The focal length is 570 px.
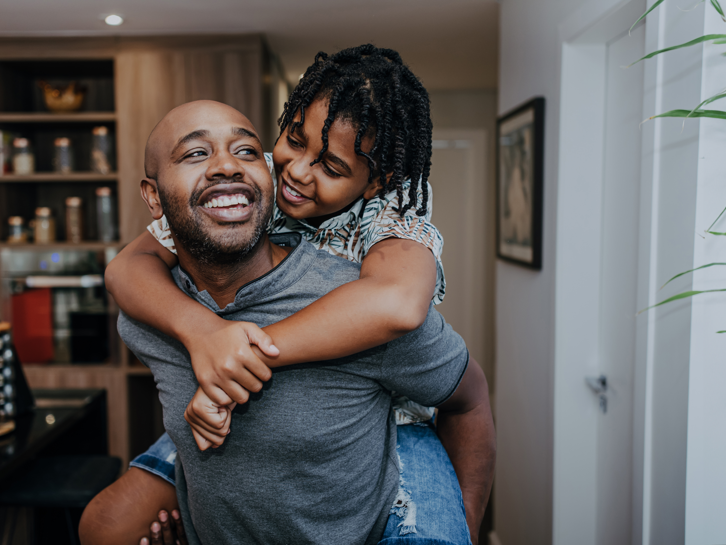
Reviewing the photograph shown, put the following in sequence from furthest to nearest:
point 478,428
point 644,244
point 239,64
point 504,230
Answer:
point 239,64
point 504,230
point 644,244
point 478,428

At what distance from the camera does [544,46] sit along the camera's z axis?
202 cm

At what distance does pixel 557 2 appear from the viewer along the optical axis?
6.16 feet

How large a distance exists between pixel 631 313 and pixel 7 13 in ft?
10.5

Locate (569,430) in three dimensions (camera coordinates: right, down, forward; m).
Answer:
(0.71, 0.54, 1.93)

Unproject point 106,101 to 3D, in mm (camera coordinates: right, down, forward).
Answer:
(-1553, -1038, 3648)

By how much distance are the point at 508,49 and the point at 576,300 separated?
1.27 metres

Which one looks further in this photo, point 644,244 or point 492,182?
point 492,182

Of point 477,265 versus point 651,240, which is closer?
point 651,240

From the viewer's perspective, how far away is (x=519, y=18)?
234 centimetres

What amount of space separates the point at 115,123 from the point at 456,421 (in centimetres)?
298

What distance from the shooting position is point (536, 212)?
2053 millimetres

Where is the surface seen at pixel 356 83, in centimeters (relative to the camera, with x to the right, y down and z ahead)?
(-1, -32, 97)

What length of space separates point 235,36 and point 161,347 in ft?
8.86

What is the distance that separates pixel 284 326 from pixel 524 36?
1.98 meters

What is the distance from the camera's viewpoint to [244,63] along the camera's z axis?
10.5 feet

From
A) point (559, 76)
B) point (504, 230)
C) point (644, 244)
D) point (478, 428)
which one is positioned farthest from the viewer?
point (504, 230)

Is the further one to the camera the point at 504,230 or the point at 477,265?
the point at 477,265

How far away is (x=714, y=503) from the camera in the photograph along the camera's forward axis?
1143 mm

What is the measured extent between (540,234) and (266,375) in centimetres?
156

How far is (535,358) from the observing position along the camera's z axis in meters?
2.18

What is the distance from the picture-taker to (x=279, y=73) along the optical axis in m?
3.92

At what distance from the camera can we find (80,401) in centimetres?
223
